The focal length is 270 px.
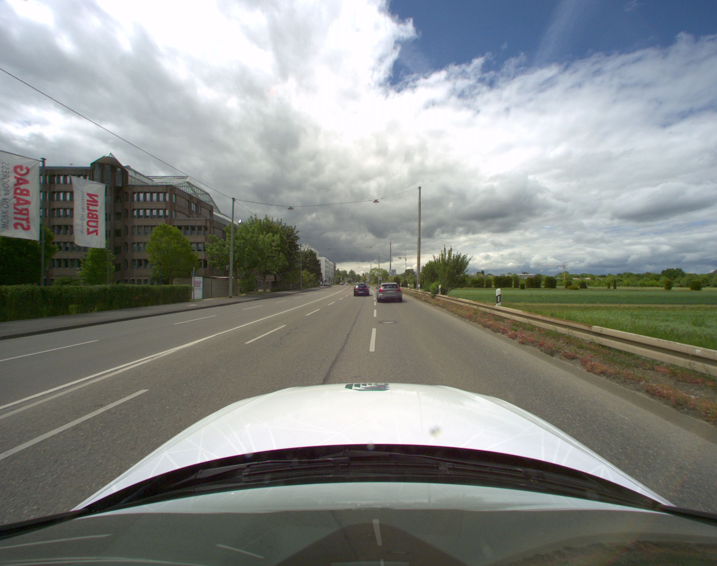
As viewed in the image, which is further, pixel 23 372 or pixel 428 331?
pixel 428 331

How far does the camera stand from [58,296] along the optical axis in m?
12.9

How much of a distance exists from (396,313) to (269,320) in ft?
18.6

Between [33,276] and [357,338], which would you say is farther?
[33,276]

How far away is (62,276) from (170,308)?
5281 cm

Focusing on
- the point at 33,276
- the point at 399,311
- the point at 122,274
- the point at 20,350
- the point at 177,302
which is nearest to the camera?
the point at 20,350

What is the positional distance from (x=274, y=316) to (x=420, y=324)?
6.68 m

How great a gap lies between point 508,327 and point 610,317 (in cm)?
1439

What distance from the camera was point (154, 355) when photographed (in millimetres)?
5777

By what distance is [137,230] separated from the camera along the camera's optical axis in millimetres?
48353

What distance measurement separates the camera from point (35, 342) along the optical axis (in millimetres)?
7635

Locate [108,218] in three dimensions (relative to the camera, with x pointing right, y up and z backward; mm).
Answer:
(-15831, 3845, -16676)

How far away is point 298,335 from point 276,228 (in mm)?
45272

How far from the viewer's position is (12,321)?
441 inches

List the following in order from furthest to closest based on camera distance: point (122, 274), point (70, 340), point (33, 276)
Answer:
point (122, 274) → point (33, 276) → point (70, 340)

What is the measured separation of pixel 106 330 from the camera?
968 cm

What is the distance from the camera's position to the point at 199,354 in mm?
5757

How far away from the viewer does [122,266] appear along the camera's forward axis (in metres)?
48.0

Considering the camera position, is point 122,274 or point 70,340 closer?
point 70,340

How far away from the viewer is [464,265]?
16.0 metres

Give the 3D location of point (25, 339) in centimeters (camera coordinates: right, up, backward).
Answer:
(-1035, -175, -821)

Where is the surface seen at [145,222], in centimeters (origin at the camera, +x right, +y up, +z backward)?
(-3925, 1050, -4817)

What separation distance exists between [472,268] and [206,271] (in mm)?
46857
